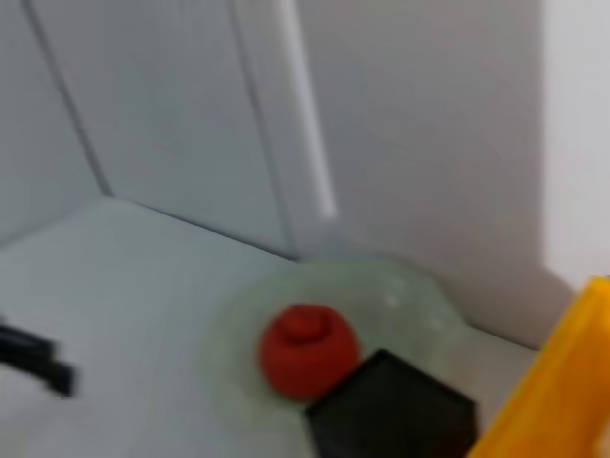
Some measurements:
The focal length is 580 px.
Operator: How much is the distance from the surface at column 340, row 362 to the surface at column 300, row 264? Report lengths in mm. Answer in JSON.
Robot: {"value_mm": 122}
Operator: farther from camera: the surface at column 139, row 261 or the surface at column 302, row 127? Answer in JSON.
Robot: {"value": "surface at column 139, row 261"}
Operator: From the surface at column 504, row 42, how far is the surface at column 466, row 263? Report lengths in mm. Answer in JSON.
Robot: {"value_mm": 193}
